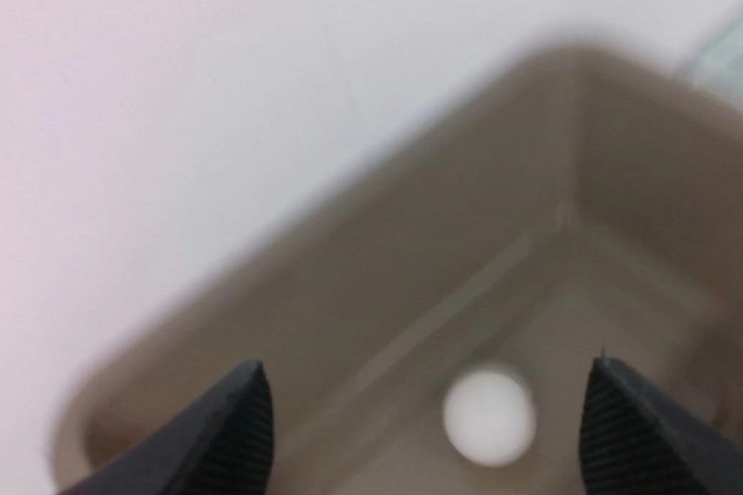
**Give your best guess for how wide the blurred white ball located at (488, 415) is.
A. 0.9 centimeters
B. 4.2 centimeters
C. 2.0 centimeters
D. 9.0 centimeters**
B

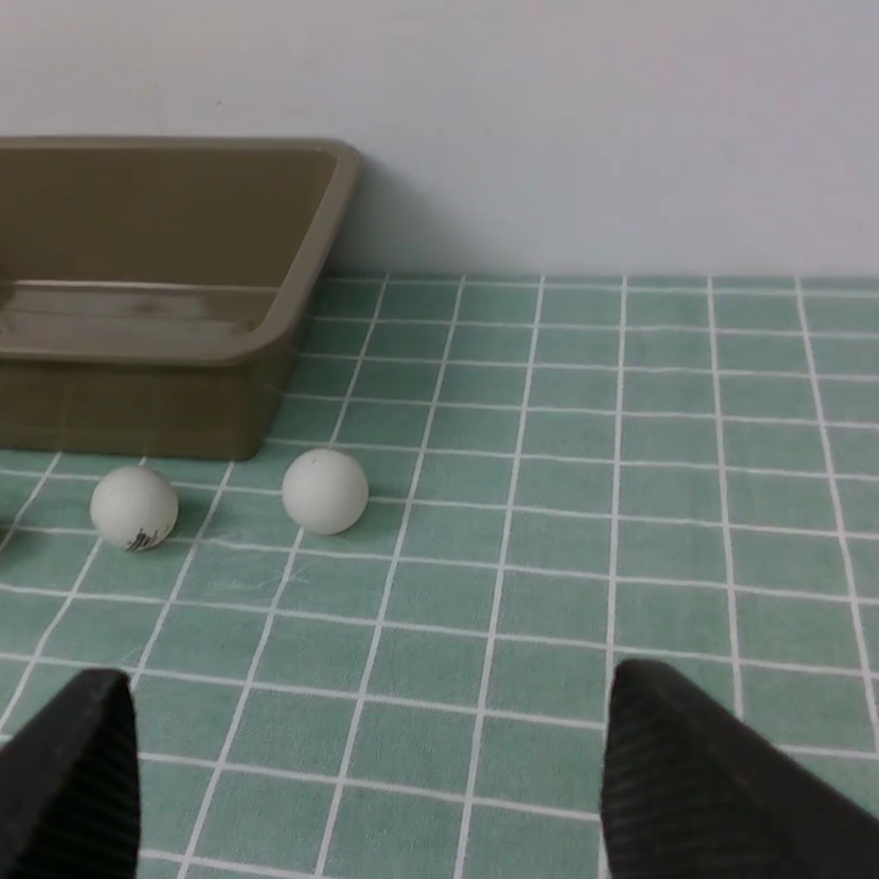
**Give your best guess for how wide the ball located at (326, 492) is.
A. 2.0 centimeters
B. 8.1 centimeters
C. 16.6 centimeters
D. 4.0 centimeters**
D

